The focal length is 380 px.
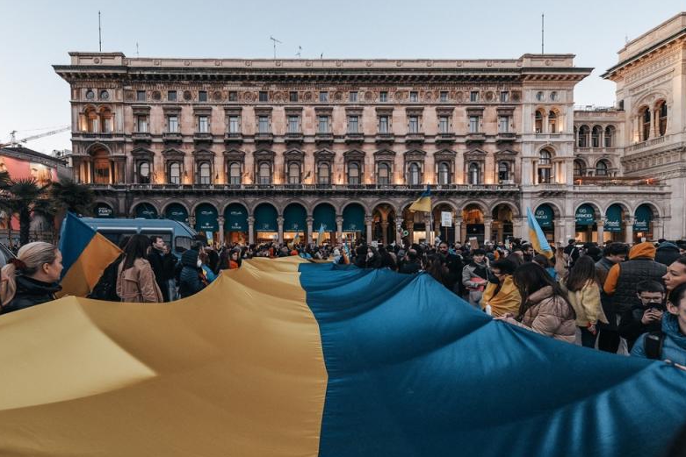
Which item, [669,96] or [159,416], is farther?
[669,96]

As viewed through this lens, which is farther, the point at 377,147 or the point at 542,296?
the point at 377,147

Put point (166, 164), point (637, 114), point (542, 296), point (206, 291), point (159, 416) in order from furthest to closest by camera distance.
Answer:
point (637, 114) → point (166, 164) → point (206, 291) → point (542, 296) → point (159, 416)

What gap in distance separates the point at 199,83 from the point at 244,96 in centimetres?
424

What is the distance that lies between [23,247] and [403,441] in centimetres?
363

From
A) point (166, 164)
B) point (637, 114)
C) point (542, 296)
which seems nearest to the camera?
point (542, 296)

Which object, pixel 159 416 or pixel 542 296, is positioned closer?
pixel 159 416

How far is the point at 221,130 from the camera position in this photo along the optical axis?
36.3 m

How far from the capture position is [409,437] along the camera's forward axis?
2.48 meters

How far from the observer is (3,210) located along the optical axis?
20.4 metres

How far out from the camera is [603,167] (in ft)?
152

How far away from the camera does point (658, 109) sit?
41.6m

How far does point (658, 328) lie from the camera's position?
403 cm

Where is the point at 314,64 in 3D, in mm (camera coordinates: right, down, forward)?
(-2693, -15753, 36437)

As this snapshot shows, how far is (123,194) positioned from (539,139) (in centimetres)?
3996

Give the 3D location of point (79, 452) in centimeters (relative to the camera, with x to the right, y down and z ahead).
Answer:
(-124, 105, 178)

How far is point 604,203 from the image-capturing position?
3733 cm

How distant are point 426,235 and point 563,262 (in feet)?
94.3

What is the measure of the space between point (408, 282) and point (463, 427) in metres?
3.50

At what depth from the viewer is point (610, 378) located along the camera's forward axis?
2.03 meters

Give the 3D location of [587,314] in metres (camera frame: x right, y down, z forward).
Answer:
(3.56, 1.26, 5.52)

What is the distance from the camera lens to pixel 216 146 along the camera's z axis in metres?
36.3

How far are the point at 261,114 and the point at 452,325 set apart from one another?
3597cm
